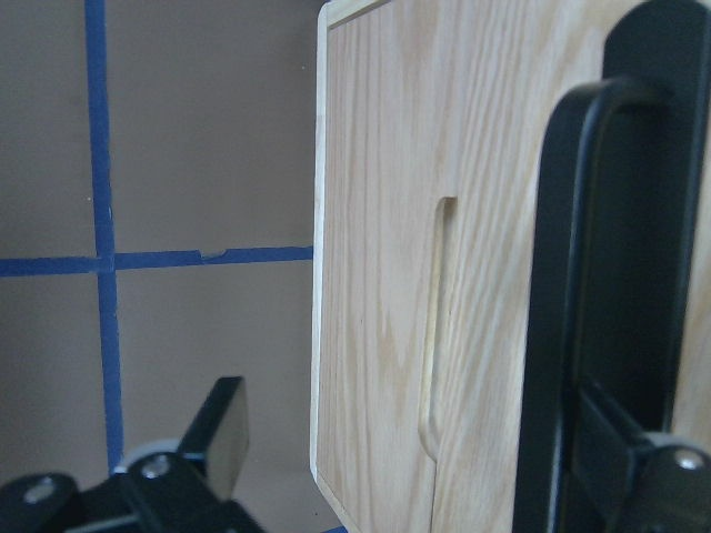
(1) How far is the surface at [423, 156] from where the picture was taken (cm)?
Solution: ~24.0 centimetres
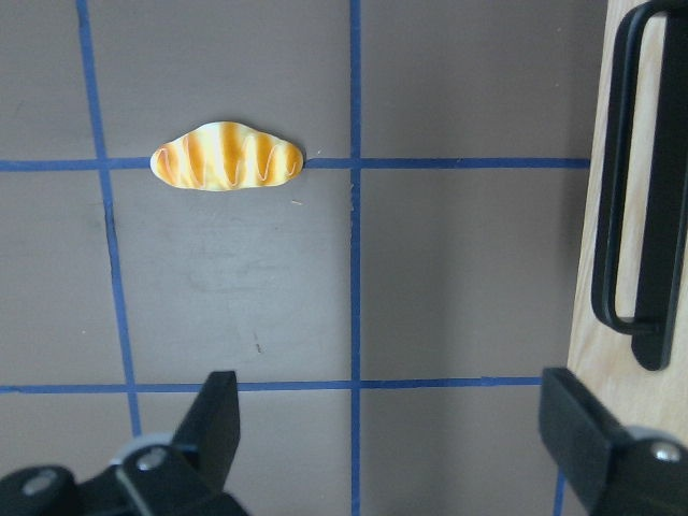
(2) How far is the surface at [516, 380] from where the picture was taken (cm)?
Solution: ~55.5 centimetres
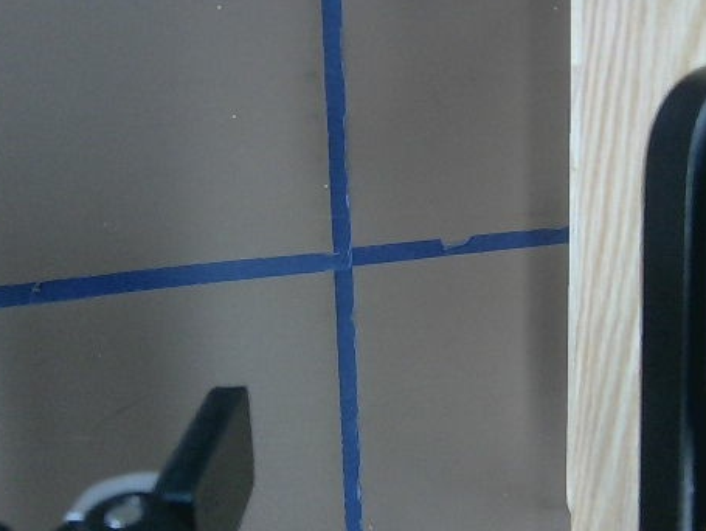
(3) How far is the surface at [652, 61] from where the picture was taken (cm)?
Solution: ~19.2 centimetres
